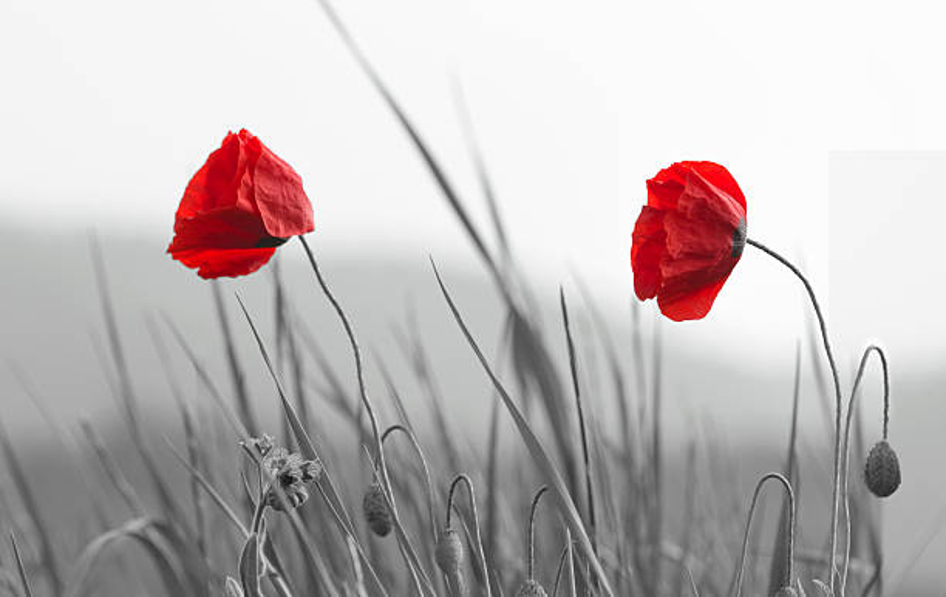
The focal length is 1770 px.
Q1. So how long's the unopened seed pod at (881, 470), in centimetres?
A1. 2.1 centimetres.

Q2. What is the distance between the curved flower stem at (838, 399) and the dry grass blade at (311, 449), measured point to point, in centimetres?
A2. 18.9 centimetres.

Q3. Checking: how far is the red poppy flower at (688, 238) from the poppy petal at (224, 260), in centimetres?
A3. 18.1 centimetres.

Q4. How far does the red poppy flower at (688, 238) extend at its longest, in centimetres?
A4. 6.0 centimetres.

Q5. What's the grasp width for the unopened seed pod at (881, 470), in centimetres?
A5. 1.3 centimetres.

